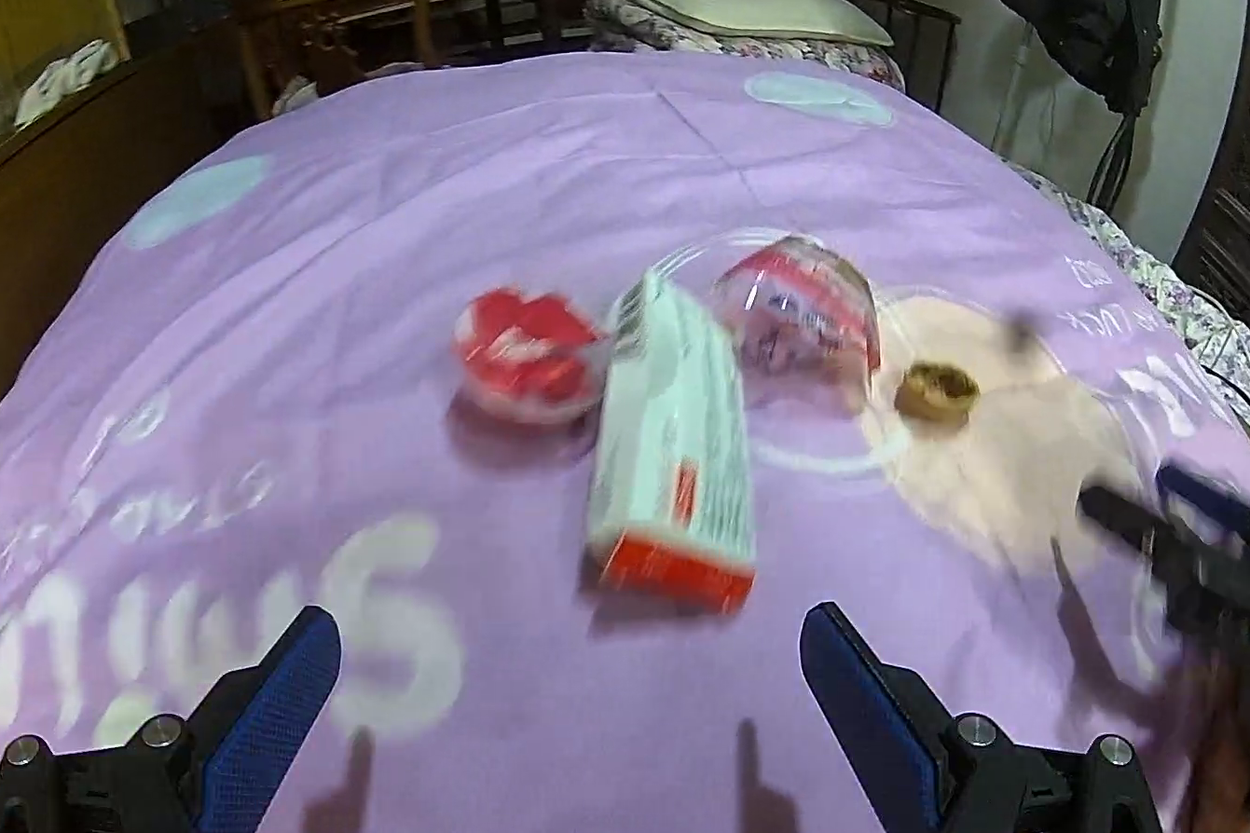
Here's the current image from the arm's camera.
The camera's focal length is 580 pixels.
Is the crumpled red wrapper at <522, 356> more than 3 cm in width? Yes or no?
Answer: Yes
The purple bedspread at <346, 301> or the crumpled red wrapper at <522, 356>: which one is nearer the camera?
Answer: The crumpled red wrapper
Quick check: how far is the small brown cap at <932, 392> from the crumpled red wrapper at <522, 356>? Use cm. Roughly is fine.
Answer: About 16 cm
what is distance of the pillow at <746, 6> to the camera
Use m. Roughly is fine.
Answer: About 0.98 m
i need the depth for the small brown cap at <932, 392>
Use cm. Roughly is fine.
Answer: About 19 cm
